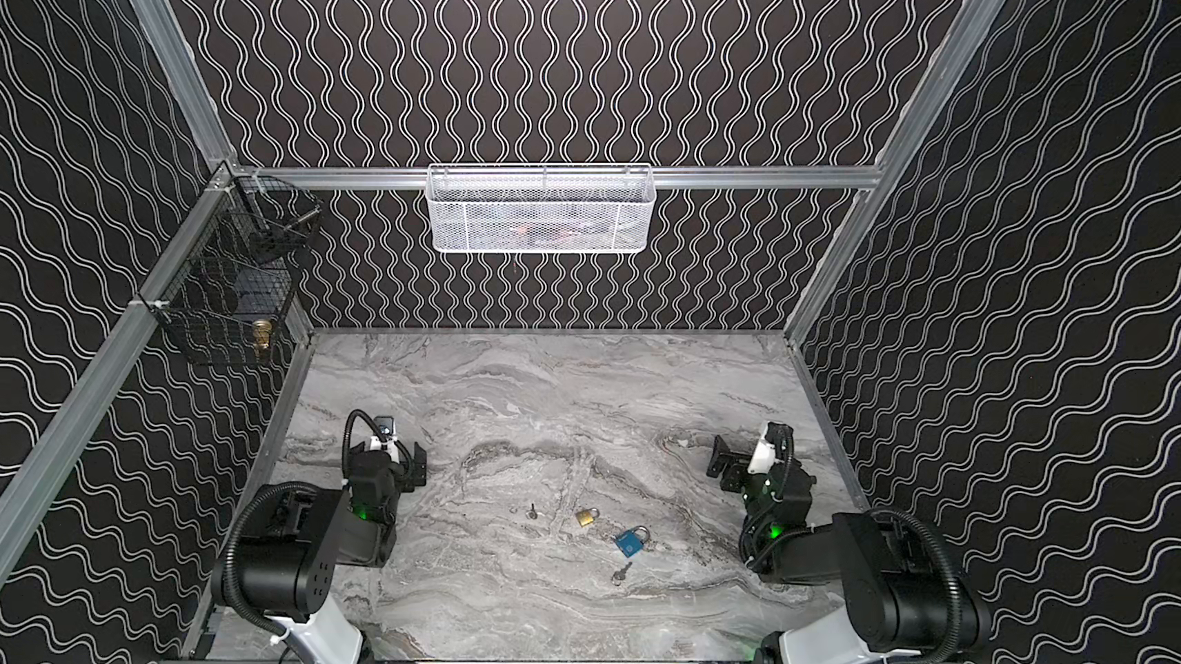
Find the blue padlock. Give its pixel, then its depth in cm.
(632, 542), 89.9 cm
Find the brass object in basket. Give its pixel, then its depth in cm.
(261, 327), 82.2 cm
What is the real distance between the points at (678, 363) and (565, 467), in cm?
38.0
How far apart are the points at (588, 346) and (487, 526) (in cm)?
49.3
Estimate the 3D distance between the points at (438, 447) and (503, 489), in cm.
16.0
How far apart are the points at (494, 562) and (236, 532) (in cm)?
49.9
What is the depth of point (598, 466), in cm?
99.8
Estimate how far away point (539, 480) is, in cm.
98.2
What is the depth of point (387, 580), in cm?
86.6
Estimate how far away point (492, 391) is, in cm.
111.0
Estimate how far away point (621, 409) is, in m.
1.09
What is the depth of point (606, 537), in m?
0.91
